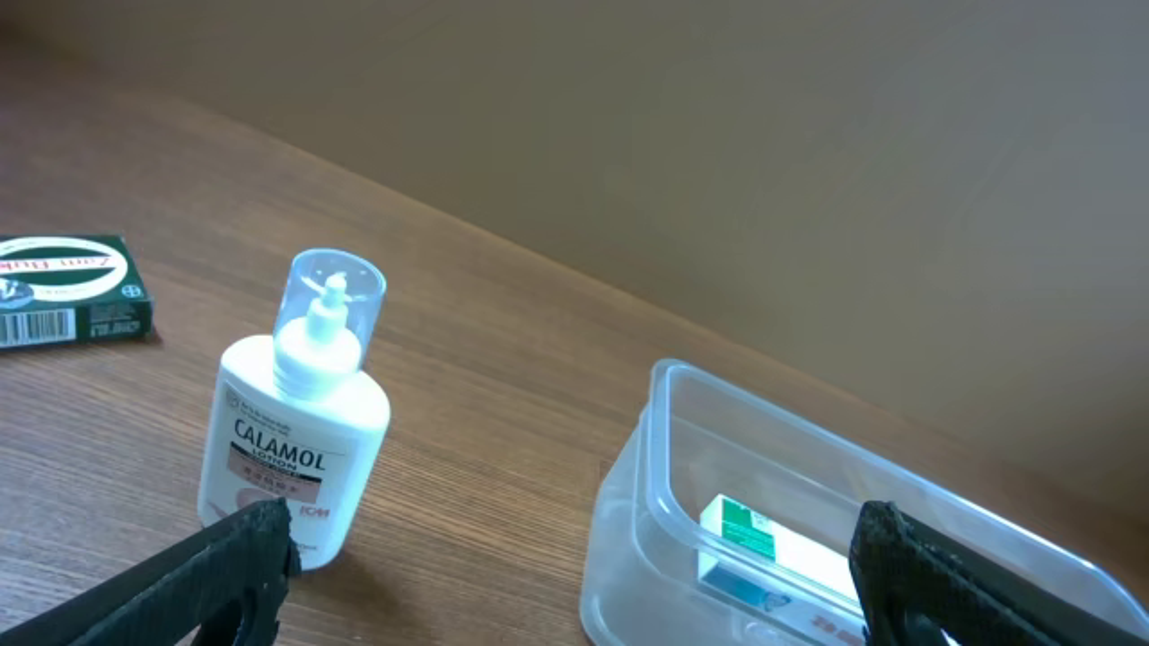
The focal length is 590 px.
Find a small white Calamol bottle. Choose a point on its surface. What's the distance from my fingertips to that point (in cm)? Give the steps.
Where the fingertips would meet: at (570, 530), depth ≈ 9.5 cm
Small white Calamol bottle: at (300, 410), depth ≈ 19.3 cm
Forward = object depth - fingertip depth = 19.3 - 9.5 = 9.8 cm
Right of the fingertips ≈ -9.1 cm
Down from the fingertips ≈ -0.5 cm
Distance = sqrt(forward^2 + right^2 + down^2) = sqrt(9.8^2 + (-9.1)^2 + (-0.5)^2) = 13.4 cm
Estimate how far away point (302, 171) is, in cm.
53.8
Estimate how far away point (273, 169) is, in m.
0.517
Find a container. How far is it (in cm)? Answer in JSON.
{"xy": [715, 442], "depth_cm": 34.8}
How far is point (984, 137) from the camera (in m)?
0.543
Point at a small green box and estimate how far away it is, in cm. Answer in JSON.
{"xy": [74, 295], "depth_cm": 27.5}
